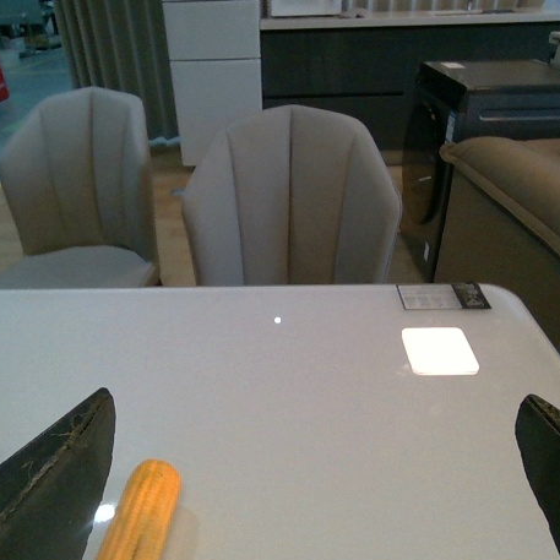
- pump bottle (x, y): not in frame
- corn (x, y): column 134, row 527
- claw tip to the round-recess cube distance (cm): not in frame
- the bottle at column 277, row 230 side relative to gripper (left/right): bottle not visible
